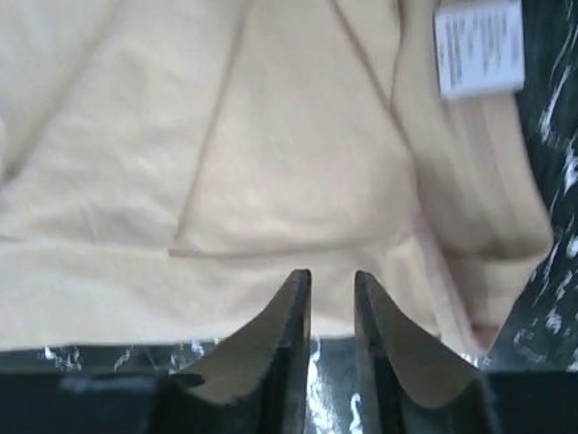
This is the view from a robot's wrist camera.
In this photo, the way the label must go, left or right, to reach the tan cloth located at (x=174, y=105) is left.
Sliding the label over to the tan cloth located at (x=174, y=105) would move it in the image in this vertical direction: down.
